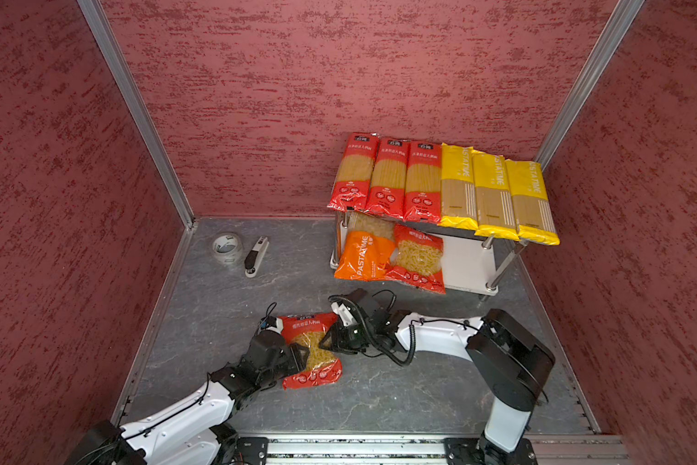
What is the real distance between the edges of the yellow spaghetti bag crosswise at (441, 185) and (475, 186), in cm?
7.8
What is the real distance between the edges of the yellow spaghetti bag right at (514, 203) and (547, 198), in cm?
8.0
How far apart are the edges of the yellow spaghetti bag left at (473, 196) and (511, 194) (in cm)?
8.6
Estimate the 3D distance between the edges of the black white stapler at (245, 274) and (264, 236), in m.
0.144
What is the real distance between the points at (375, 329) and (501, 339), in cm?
25.7
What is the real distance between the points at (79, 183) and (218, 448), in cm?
63.1
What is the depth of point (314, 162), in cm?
107.0
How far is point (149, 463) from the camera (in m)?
0.448
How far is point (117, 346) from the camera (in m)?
0.869
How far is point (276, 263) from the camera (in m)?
1.106
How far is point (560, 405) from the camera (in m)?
0.838
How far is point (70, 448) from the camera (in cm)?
71.5
